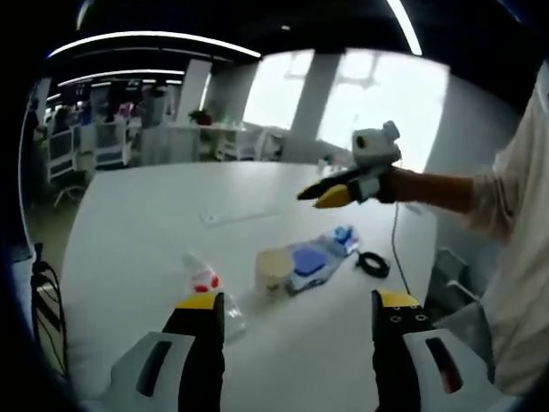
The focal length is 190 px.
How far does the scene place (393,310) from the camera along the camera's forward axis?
7.2cm

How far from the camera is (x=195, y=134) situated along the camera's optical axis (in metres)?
1.217

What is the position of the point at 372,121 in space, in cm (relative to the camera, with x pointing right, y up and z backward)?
(133.7, 119.4, -218.9)

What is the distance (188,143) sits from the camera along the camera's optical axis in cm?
121.0

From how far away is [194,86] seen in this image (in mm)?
4301

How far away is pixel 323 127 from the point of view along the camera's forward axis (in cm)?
281.4

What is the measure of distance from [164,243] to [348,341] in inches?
17.89

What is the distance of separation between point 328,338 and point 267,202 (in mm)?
535

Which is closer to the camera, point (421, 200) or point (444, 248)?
point (421, 200)

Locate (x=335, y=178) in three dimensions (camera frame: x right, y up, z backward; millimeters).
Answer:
(101, 46, -301)

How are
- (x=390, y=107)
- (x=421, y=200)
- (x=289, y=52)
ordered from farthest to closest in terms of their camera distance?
(x=289, y=52), (x=390, y=107), (x=421, y=200)

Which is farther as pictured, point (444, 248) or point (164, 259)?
point (444, 248)

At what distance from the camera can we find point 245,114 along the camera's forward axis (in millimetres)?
4298

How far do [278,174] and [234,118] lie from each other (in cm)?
414.2

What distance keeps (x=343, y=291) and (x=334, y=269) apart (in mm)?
71

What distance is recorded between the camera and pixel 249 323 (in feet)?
0.922

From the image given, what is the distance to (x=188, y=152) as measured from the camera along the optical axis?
1232 mm

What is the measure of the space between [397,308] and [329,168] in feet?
5.771

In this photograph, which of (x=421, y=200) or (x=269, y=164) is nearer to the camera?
(x=421, y=200)

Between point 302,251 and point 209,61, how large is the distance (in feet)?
19.721

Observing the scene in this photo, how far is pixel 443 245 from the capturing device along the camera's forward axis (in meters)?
1.610

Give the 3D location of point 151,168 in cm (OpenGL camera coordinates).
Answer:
(-61.7, 18.7, -79.1)

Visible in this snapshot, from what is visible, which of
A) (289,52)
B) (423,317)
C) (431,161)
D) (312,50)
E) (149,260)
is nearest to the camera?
(423,317)
